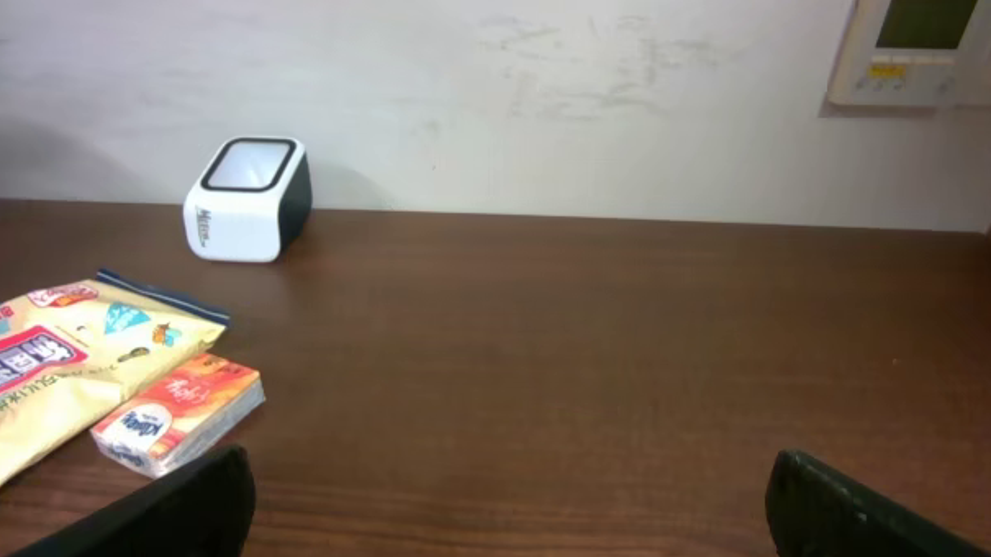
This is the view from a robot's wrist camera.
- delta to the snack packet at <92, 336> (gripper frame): Left 283 mm; down 112 mm; forward 235 mm.
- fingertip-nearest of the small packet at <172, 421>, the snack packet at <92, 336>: The small packet.
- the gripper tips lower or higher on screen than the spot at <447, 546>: Higher.
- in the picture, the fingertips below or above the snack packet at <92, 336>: Below.
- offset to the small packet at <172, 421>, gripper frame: Left 185 mm; down 120 mm; forward 157 mm.
